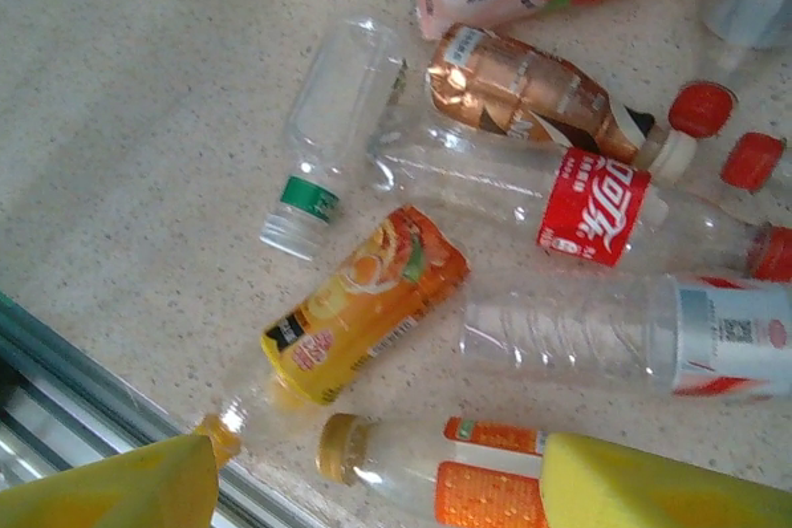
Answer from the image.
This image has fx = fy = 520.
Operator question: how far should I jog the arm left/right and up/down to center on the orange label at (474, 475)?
right 51 mm; down 137 mm
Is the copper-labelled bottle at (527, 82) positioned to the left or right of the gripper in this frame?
right
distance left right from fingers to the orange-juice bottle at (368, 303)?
left 3 mm
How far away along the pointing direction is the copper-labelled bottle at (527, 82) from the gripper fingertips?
around 253 mm
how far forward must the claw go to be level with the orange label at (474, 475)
around 119 mm
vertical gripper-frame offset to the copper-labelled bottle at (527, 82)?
up 35 mm
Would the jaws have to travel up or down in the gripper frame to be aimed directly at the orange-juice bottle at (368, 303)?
down
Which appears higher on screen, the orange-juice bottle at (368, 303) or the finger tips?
the orange-juice bottle at (368, 303)
